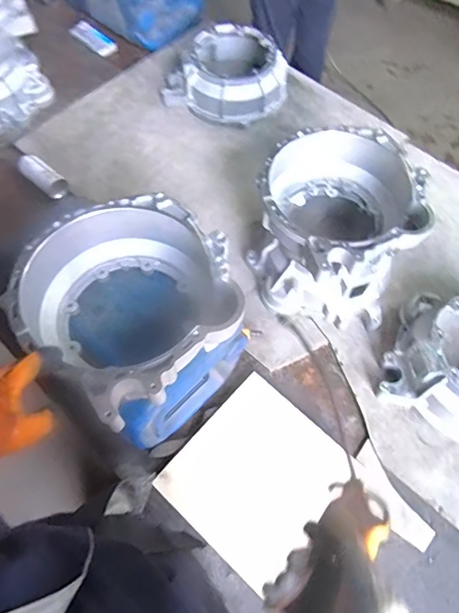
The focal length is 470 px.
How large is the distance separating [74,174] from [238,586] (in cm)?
102.0

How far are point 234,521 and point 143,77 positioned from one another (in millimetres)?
1274

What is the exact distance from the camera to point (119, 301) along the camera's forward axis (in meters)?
0.838

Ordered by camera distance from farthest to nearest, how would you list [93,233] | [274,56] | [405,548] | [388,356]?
[274,56] → [388,356] → [405,548] → [93,233]

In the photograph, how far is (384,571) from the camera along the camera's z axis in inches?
33.44

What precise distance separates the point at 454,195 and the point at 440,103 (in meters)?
0.982

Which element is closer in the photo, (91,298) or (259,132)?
(91,298)

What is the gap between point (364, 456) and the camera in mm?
941

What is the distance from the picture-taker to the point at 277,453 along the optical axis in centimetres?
90.8

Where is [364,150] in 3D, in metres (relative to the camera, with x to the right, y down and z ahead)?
(0.292, -0.339, 1.015)

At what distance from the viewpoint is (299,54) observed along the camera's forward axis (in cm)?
162.1

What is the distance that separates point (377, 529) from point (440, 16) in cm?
245.5

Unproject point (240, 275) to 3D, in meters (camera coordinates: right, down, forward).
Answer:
(0.026, -0.070, 1.072)

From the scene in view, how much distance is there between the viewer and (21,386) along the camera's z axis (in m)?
0.512

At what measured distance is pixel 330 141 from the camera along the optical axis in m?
1.011

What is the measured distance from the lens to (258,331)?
1.021 m

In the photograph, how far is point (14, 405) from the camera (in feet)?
1.618

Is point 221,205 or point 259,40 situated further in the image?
point 259,40

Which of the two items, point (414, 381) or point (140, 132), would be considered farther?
point (140, 132)

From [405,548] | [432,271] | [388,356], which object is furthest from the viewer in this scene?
[432,271]

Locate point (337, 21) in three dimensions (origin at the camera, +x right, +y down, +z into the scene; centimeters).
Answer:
(55.5, -145.9, 240.0)

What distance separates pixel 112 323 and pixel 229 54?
990mm

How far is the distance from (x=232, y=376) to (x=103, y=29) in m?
1.232
